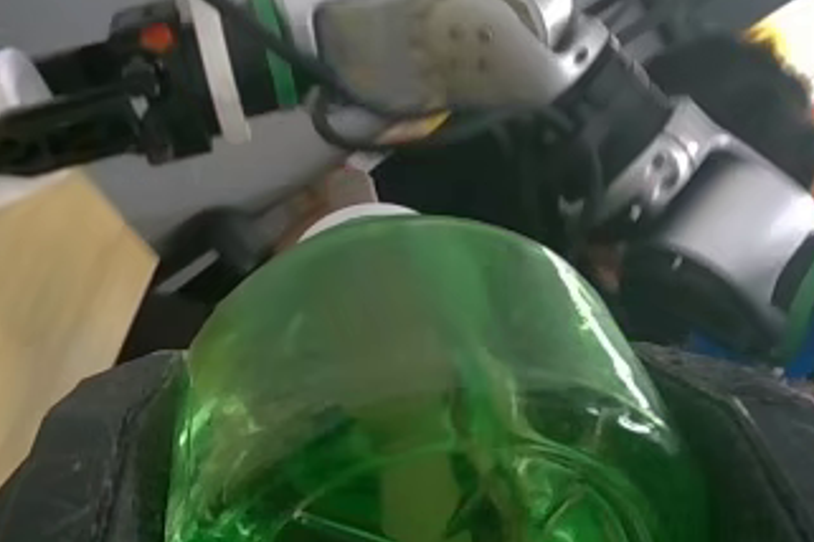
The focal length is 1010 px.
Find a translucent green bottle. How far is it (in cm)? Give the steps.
Location: (439, 515)
Endpoints: (174, 480), (704, 500)
Apparent size = √((704 − 174)² + (500 − 480)²) = 530 px
Actual size ≈ 4.0 cm
Depth = focal length × actual size / apparent size = 1010 × 4.0 / 530 = 7.6 cm
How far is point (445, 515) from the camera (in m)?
0.075
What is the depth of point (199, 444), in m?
0.080
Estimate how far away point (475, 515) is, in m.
0.075
